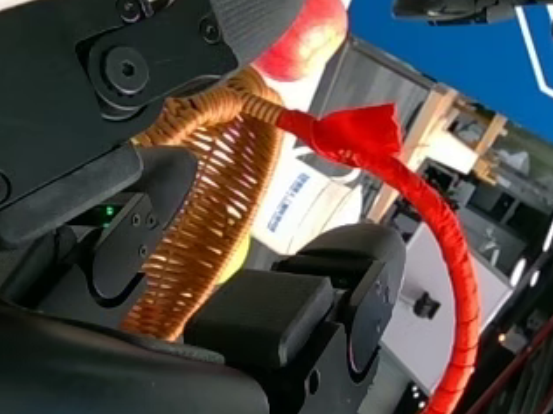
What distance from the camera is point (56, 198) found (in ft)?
0.272

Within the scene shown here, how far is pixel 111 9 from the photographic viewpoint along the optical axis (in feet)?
0.275

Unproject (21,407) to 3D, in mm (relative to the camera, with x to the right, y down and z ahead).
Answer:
(-24, 19, 64)

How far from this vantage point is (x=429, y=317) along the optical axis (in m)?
1.714

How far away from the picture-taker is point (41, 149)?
78 millimetres

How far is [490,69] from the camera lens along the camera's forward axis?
915 mm

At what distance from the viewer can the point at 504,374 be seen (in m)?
5.434

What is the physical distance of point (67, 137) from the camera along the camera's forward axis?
3.18 inches

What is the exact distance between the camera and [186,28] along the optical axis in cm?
9.1

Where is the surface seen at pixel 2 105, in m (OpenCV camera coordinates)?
(-0.030, -0.011, 0.075)

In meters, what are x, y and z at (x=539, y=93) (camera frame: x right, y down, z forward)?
(0.343, -0.148, 0.899)

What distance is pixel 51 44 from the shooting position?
0.079 metres
